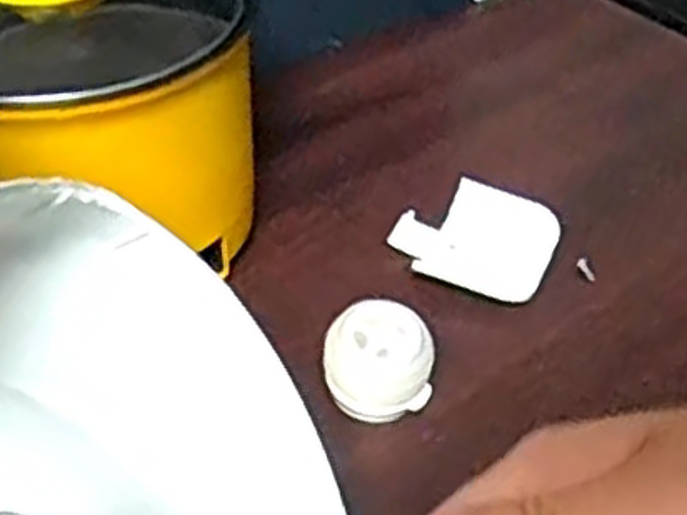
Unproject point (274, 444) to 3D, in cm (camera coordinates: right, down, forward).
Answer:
(-2.3, 6.3, 36.7)

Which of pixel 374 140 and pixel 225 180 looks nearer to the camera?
pixel 225 180

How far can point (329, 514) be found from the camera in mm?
372

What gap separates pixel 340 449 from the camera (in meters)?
0.457

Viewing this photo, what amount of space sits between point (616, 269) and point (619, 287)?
1.4 centimetres

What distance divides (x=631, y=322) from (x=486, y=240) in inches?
3.34

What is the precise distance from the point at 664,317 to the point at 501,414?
110 millimetres

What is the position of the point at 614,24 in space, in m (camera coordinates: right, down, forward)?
(0.202, -0.172, 0.809)

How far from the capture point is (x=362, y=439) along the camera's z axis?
459mm

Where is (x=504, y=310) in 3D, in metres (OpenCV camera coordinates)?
(0.077, 0.026, 0.515)

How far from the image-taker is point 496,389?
0.481m

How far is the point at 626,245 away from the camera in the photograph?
0.570 meters

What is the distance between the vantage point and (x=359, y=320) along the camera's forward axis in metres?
0.458

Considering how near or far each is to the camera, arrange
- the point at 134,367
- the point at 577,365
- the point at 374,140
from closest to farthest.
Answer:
the point at 134,367, the point at 577,365, the point at 374,140

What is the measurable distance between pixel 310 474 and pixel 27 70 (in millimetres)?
301

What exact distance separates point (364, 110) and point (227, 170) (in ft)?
0.834

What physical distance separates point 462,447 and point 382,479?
1.47 inches

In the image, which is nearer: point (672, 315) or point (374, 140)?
point (672, 315)

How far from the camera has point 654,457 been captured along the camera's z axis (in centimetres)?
22.4

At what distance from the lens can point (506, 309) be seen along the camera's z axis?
51.6 centimetres

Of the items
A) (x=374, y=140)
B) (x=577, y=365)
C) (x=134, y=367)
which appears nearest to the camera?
(x=134, y=367)

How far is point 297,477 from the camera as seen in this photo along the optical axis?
1.212ft

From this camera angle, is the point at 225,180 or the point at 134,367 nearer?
the point at 134,367
